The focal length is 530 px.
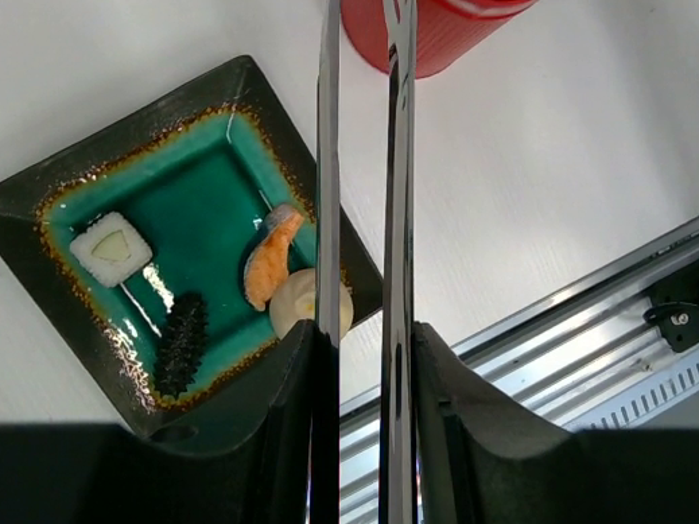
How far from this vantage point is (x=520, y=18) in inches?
16.37

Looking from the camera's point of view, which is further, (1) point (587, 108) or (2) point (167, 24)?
(1) point (587, 108)

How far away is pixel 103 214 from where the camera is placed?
0.365 meters

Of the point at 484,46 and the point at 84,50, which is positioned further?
the point at 484,46

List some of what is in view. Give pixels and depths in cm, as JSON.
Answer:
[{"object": "beige disc", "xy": [295, 302], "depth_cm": 36.0}, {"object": "dark stick", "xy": [182, 342], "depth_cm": 36.5}, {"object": "white cube", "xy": [112, 248], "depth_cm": 34.8}]

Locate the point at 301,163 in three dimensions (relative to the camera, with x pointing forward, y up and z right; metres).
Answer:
(0.377, 0.070, -0.034)

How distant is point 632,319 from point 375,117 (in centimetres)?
29.4

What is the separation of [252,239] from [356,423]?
0.172 metres

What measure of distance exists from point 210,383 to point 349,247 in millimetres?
141

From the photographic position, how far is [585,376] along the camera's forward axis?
1.499 ft

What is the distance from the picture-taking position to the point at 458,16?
0.270m

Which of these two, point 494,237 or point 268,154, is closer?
point 268,154

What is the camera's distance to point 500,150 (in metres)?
0.423

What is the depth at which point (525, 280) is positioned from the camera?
438 millimetres

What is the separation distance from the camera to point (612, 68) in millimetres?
434

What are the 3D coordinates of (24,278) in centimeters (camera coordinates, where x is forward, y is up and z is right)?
(34.7, -1.1, -21.0)

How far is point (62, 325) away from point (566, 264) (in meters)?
0.389

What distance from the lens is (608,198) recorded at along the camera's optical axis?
445mm
